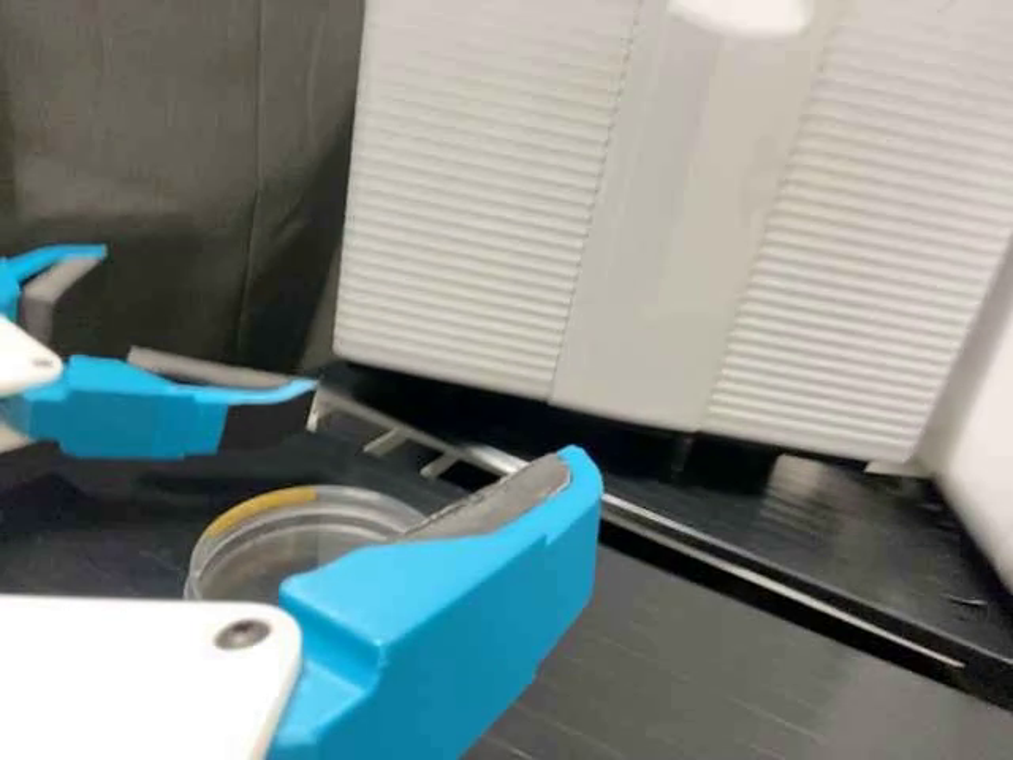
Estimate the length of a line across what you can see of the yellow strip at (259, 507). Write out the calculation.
Real span ≈ 4.6 cm
Edges: (211, 524), (312, 489)
Span in the image = sqrt((312 - 211)^2 + (524 - 489)^2) = 107 px
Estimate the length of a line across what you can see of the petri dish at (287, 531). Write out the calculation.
Real span ≈ 9.4 cm
Edges: (184, 593), (372, 491)
Span in the image = sqrt((372 - 184)^2 + (593 - 491)^2) = 214 px
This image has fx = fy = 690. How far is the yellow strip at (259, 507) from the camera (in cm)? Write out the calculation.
Depth = focal length * real span / span in the image = 690 * 4.6 / 107 = 29.7 cm
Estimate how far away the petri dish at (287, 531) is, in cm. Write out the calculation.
Depth = focal length * real span / span in the image = 690 * 9.4 / 214 = 30.3 cm
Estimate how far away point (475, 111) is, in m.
0.36
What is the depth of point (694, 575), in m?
0.38
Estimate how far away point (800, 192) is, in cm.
36.3
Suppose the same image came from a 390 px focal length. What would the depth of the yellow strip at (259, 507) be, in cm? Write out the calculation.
Depth = focal length * real span / span in the image = 390 * 4.6 / 107 = 16.8 cm
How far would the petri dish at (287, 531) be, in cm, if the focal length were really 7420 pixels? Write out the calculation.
Depth = focal length * real span / span in the image = 7420 * 9.4 / 214 = 325.9 cm
